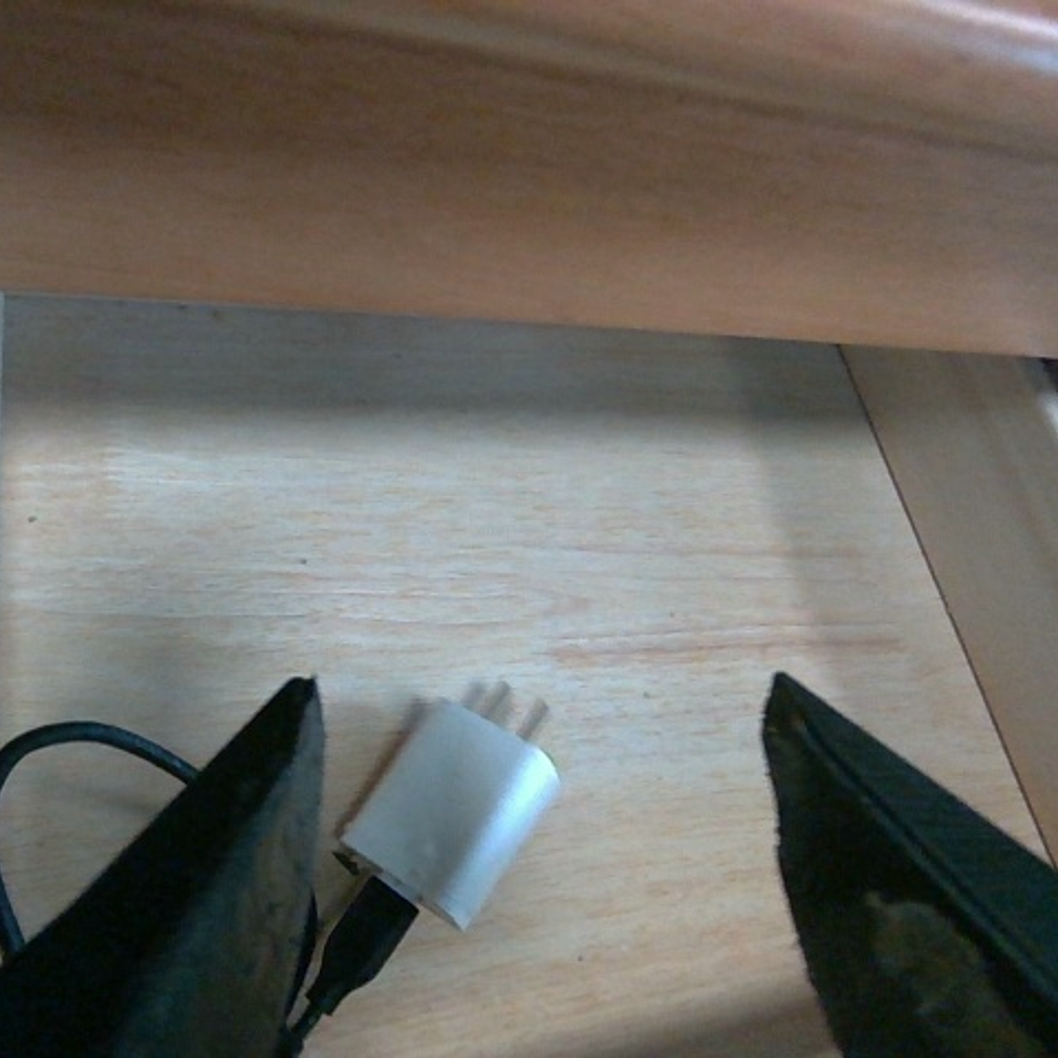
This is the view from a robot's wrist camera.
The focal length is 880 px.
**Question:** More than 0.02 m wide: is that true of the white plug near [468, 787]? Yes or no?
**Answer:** yes

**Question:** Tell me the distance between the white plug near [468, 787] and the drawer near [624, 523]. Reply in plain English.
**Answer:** Straight-line distance, the white plug near [468, 787] to the drawer near [624, 523]: 0.120 m.

